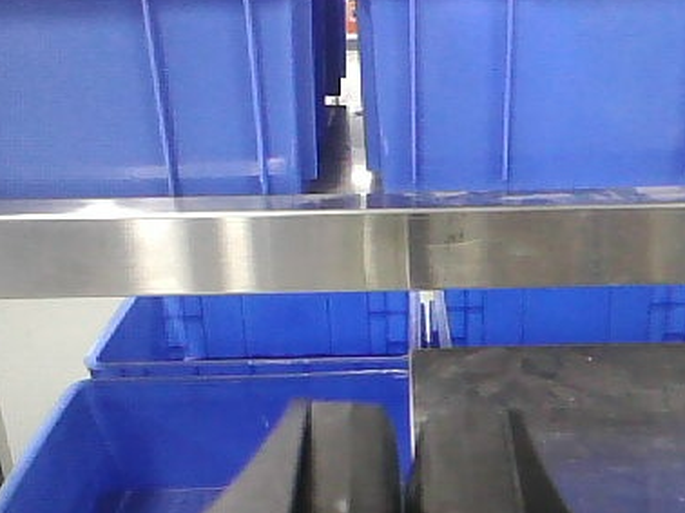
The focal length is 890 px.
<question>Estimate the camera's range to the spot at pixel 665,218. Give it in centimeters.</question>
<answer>58.3 centimeters</answer>
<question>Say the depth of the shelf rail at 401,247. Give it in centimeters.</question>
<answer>60.1 centimeters</answer>
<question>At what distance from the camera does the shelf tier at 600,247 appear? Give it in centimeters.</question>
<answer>59.4 centimeters</answer>
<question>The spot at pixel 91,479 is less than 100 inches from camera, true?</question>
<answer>Yes</answer>
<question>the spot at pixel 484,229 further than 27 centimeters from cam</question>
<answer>Yes</answer>
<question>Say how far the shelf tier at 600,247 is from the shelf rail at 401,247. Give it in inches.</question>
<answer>5.2 inches</answer>
